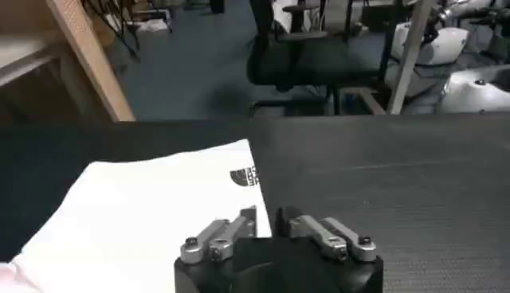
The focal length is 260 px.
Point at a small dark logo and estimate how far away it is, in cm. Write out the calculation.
Position in the image: (245, 177)
Edges: (233, 180), (257, 175)
Size in the image = √((257 − 233)² + (180 − 175)²) = 25 px
Actual size ≈ 2.5 cm
Distance from the camera = focal length × actual size ÷ size in the image = 260 × 2.5 ÷ 25 = 26.0 cm
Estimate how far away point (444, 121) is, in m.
0.309
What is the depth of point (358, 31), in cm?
304.8
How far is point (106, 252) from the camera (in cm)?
20.6
